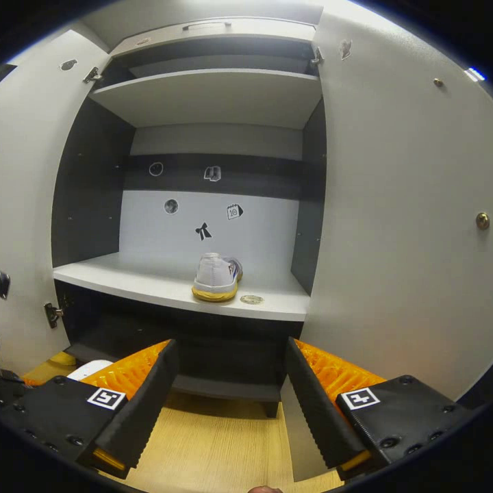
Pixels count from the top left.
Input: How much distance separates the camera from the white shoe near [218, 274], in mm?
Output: Somewhere near 300 millimeters.
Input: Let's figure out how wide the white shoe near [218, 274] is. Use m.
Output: I'd say 0.060 meters.
